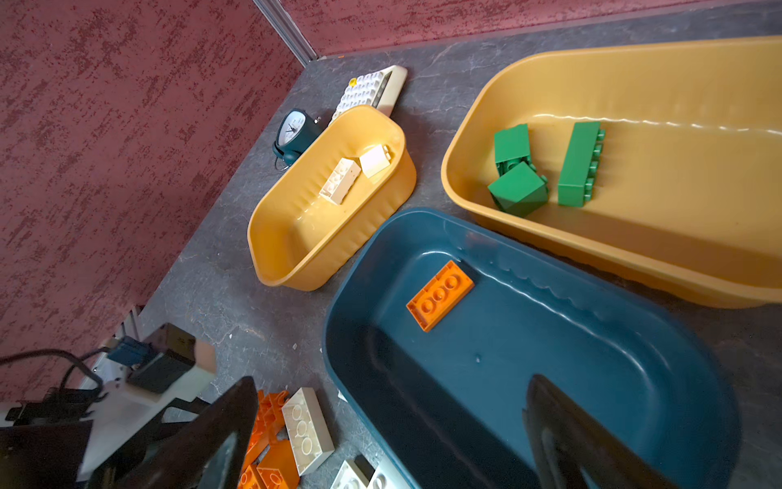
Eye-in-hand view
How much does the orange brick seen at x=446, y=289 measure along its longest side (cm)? 6.5 cm
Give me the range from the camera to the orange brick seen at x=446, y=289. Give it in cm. 26.9 cm
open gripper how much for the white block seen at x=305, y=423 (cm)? 4.1 cm
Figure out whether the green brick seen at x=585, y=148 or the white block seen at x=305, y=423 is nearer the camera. the green brick
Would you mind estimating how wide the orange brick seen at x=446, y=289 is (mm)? 35 mm
